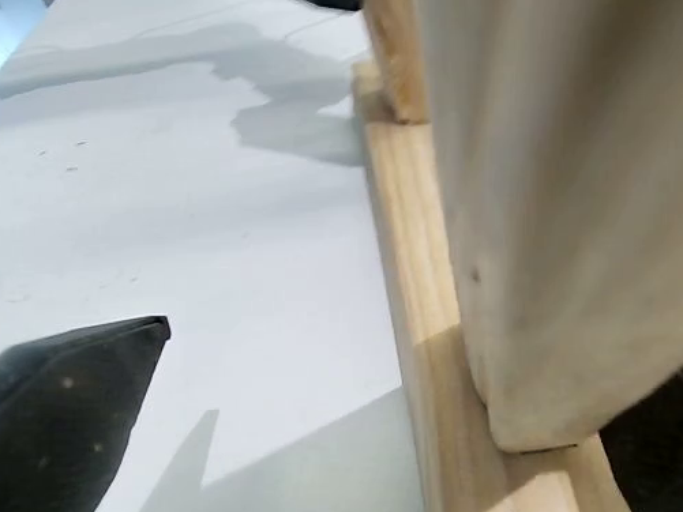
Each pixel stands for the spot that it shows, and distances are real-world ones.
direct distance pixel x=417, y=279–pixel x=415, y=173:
62 millimetres
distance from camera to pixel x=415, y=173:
187 millimetres
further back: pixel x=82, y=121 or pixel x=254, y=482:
pixel x=82, y=121
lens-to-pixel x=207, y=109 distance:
311 millimetres
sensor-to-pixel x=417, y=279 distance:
144 millimetres
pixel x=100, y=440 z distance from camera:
82 millimetres
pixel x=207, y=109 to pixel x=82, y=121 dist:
93 millimetres
